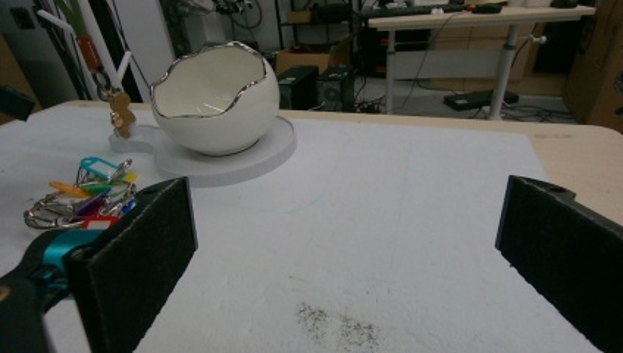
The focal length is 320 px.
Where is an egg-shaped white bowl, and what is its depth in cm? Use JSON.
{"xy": [215, 100], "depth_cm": 38.9}
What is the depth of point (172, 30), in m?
2.507
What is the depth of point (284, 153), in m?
0.351
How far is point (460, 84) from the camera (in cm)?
224.8
